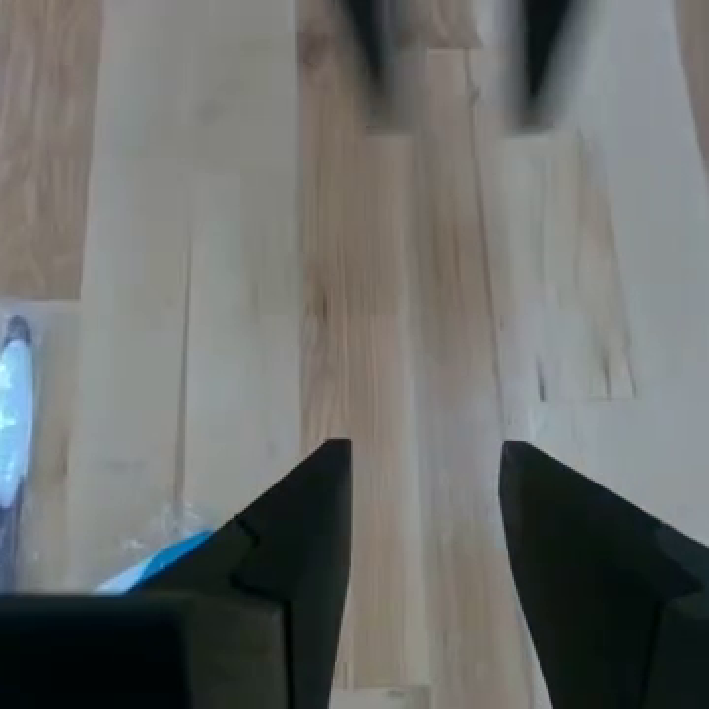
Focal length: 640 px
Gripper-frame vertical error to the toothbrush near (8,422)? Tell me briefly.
You'd move 2.1 inches down.
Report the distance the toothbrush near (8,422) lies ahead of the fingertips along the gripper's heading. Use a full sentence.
The approach-axis offset between the TCP and the toothbrush near (8,422) is 4.8 inches.
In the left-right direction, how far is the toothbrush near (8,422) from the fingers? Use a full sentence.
The arm's lateral step to align the jaws with the toothbrush near (8,422) is 5.8 inches to the left.
